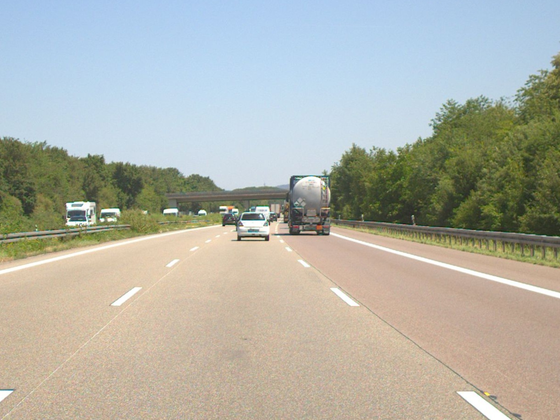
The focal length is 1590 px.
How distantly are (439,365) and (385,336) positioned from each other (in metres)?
3.64

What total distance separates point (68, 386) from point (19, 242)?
41339mm

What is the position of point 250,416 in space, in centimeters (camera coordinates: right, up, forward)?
(-21, -150, 1161)

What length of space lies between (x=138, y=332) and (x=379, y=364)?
14.8 feet

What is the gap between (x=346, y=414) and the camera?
38.8ft

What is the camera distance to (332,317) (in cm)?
2232

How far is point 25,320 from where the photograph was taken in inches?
832

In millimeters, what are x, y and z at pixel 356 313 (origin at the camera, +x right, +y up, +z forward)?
(1106, -1490, 23044)

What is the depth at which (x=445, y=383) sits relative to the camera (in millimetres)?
13837

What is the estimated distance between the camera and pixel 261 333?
19407 mm

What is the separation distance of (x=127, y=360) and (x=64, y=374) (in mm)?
1403

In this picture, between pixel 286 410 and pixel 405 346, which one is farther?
pixel 405 346

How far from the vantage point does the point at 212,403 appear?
12380 millimetres

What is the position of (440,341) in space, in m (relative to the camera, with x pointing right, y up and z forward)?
(1.84, -1.50, 18.31)

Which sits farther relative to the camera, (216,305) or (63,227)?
(63,227)

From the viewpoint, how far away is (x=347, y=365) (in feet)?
50.6

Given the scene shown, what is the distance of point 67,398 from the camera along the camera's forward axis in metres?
12.5

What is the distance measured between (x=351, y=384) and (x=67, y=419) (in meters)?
3.28

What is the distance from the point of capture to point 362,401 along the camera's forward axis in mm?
12595

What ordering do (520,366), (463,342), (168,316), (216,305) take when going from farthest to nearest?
(216,305) → (168,316) → (463,342) → (520,366)

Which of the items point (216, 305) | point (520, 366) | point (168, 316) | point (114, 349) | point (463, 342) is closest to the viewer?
point (520, 366)

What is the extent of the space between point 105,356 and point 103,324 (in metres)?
4.10

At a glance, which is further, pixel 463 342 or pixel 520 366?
pixel 463 342
